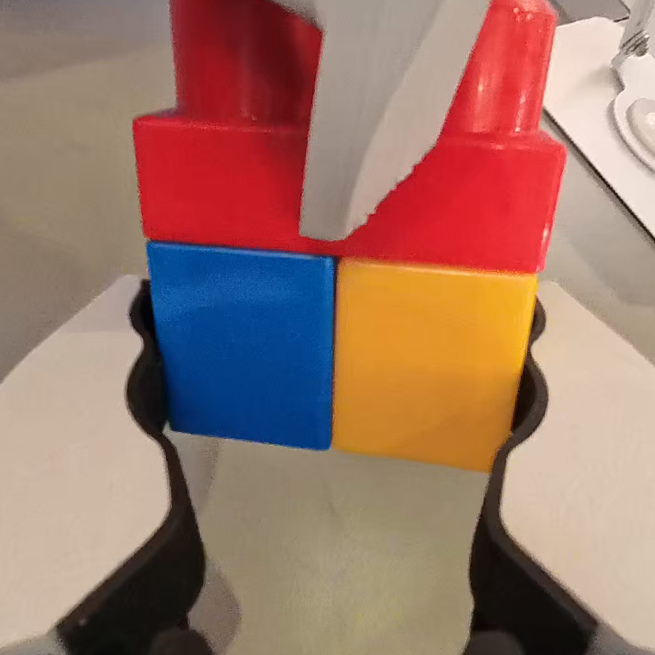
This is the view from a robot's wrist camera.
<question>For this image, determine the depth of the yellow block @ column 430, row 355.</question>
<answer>9.9 cm</answer>
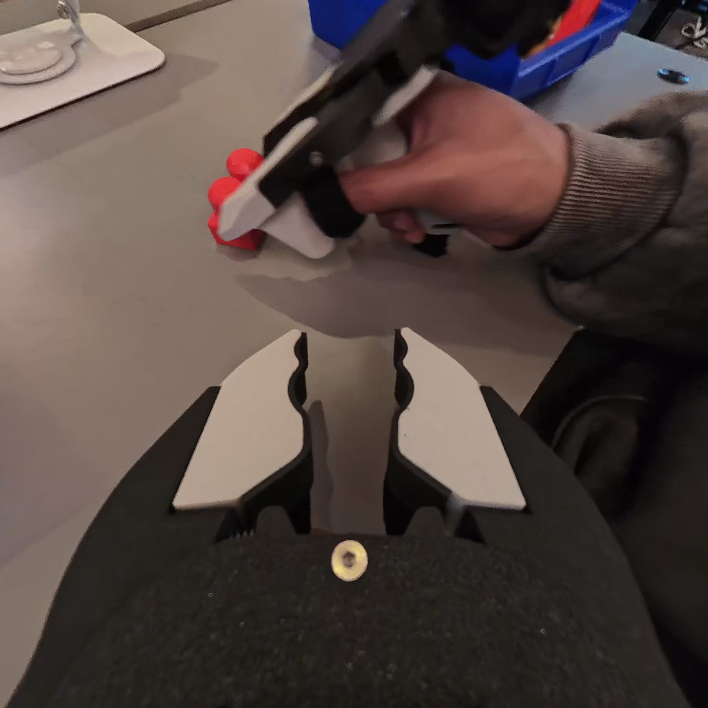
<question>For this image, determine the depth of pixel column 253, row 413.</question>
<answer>8.2 cm</answer>
